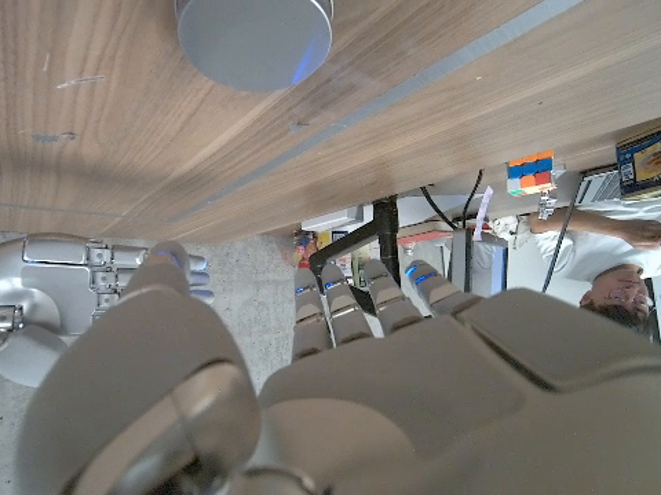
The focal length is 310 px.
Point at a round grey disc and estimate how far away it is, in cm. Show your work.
Location: (255, 41)
Edge pixels: (181, 45), (329, 45)
Apparent size = 329 - 181 = 148 px
True size ≈ 8.4 cm
Distance = focal length × true size / apparent size = 310 × 8.4 / 148 = 17.6 cm
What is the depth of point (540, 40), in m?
0.201
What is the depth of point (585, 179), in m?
0.607
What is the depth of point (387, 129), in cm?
30.4
